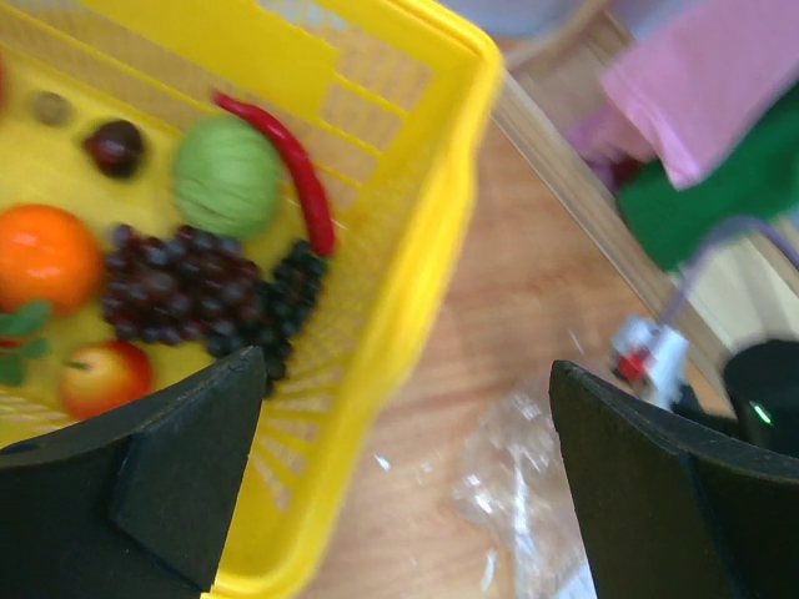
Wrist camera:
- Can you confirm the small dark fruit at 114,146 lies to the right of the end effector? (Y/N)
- N
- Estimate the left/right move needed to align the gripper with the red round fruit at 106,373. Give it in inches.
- left 8.1 in
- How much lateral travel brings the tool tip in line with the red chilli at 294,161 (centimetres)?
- left 9.8 cm
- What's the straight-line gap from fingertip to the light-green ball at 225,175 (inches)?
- approximately 10.8 in
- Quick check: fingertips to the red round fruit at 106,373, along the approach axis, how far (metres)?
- approximately 0.088 m
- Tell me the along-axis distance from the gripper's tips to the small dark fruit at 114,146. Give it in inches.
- approximately 10.5 in
